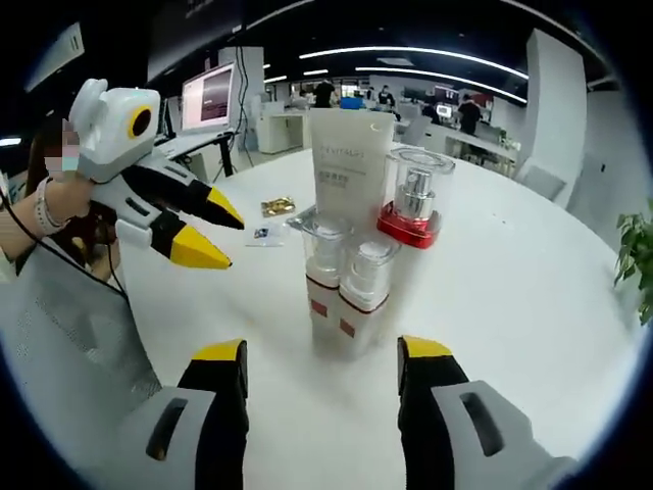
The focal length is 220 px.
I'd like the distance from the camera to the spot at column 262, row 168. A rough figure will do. 62 cm
